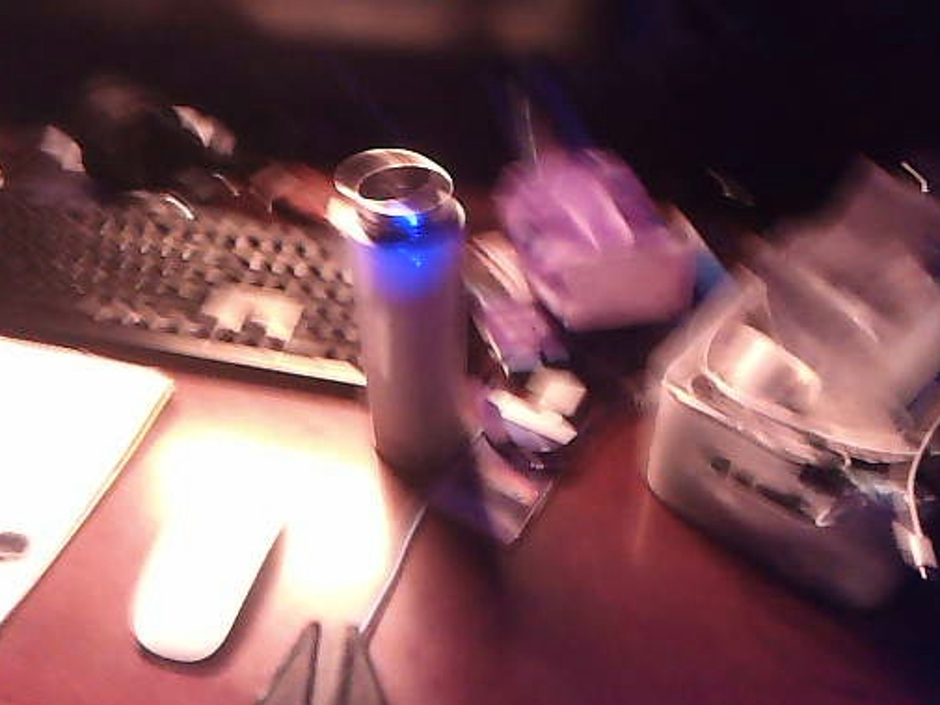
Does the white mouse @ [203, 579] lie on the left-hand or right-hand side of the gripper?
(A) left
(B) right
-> A
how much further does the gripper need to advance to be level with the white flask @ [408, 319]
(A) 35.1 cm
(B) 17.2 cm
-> A
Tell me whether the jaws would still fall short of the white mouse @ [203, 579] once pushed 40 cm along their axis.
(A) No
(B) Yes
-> A
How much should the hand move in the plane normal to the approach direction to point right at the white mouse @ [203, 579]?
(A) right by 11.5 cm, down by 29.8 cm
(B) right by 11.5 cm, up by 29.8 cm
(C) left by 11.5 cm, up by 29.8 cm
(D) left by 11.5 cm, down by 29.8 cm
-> D
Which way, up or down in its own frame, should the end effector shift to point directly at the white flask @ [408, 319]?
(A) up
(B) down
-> B
